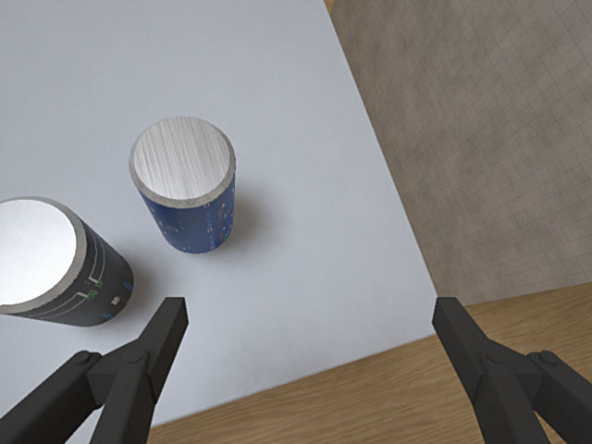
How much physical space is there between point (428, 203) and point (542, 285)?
0.30m

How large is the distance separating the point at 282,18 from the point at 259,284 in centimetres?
32.5

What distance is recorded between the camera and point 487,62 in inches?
23.99

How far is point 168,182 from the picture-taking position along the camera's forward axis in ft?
0.73

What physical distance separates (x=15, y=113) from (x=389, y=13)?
78.0cm

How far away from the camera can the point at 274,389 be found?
0.91m

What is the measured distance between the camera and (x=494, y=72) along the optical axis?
0.60 metres

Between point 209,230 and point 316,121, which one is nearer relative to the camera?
point 209,230

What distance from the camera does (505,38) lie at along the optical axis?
1.862 feet

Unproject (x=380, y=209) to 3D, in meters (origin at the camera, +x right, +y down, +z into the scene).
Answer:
(0.089, -0.013, 0.382)

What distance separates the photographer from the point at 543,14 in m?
0.51

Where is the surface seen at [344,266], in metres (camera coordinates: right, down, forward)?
(0.047, 0.044, 0.354)

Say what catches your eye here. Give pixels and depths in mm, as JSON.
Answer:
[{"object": "can", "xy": [186, 181], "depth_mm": 225}]

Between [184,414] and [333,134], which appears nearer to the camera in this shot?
[184,414]

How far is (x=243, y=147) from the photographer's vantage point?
37.8 centimetres

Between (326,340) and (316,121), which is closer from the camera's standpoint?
(326,340)

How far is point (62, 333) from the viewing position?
293mm

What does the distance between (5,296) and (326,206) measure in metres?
0.26
